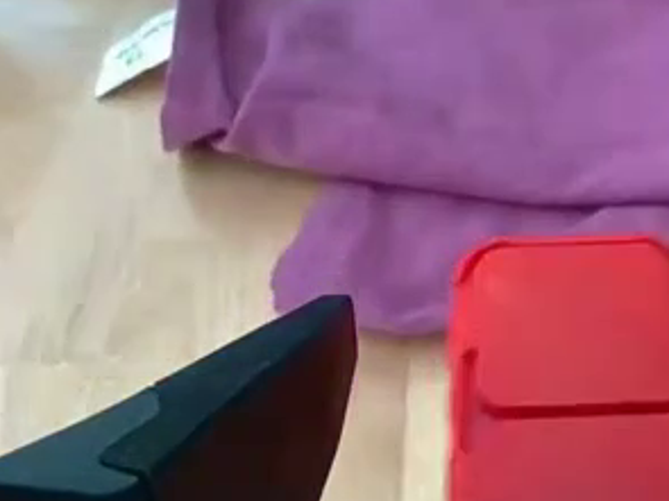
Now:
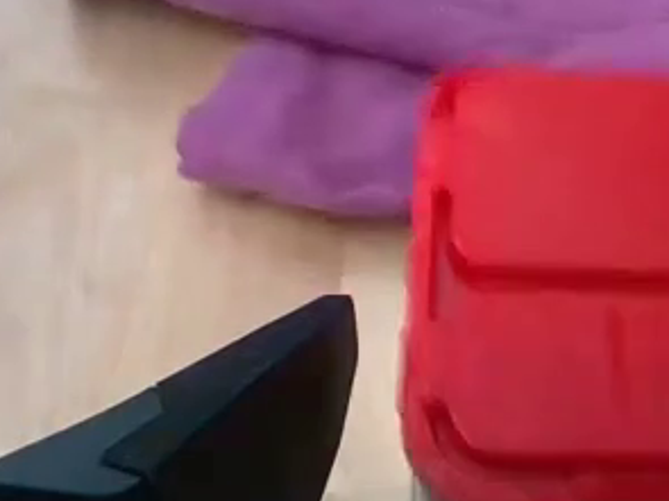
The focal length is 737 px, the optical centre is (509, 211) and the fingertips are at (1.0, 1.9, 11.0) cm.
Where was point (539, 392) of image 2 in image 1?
[542, 498]
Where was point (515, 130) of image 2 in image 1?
[522, 297]
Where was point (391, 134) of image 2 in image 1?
[440, 260]
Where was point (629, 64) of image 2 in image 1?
[639, 180]
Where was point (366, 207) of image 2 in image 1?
[422, 326]
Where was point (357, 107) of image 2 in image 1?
[412, 239]
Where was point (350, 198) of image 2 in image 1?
[409, 319]
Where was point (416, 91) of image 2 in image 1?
[459, 220]
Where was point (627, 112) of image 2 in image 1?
[603, 274]
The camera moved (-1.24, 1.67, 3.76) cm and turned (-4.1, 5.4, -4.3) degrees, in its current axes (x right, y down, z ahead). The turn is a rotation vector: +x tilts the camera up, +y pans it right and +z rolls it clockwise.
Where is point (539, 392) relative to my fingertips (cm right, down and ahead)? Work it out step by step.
Same point in image 1: (542, 498)
Lens distortion: small
Without the rotation = (542, 498) rotated by (4.1, -5.4, 4.3) degrees = (453, 438)
Parallax in x = 453 - 539 = -86 px
Pixels from centre = 453 - 509 = -56 px
Depth = (focal length * move right - pixels from centre * move ahead) / parallax = (737 * (-1.24) - (-56) * 3.76) / (-86) = (-913.88 - (-210.56)) / (-86) = -703.32 / (-86) = 8.2 cm
Right of the camera = (x - centre x) * depth / focal length = (539 - 509) * 8.2 / 737 = 0.3 cm
Down from the camera = (y - centre y) * depth / focal length = (392 - 211) * 8.2 / 737 = 2.0 cm
Offset = (right, down, depth) - fingertips = (0.3, 2.0, 8.2) - (1.0, 1.9, 11.0) = (-0.7, 0.1, -2.8) cm
Would closing now pinch that exact spot? maybe
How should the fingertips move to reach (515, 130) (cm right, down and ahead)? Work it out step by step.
Same point in image 1: (522, 297)
Lens distortion: small
Without the rotation = (522, 297) rotated by (4.1, -5.4, 4.3) degrees = (448, 242)
Parallax in y = 242 - 130 = 112 px
Pixels from centre = 242 - 211 = 31 px
Depth = (focal length * move down - pixels from centre * move ahead) / parallax = (737 * 1.67 - 31 * 3.76) / 112 = (1230.79 - 116.56) / 112 = 1114.23 / 112 = 9.9 cm
Right of the camera = (x - centre x) * depth / focal length = (515 - 509) * 9.9 / 737 = 0.1 cm
Down from the camera = (y - centre y) * depth / focal length = (130 - 211) * 9.9 / 737 = -1.1 cm
Offset = (right, down, depth) - fingertips = (0.1, -1.1, 9.9) - (1.0, 1.9, 11.0) = (-0.9, -3.0, -1.1) cm
Would closing now pinch that exact spot? no
